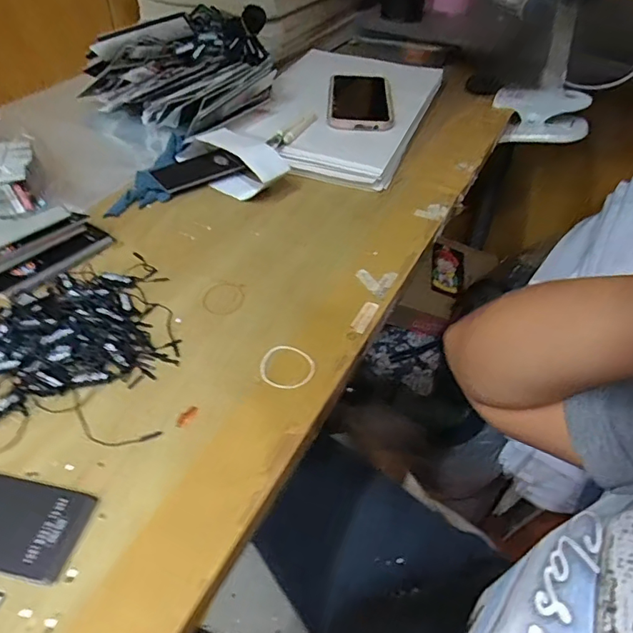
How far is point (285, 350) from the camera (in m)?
0.377
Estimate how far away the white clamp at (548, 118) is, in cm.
72.8
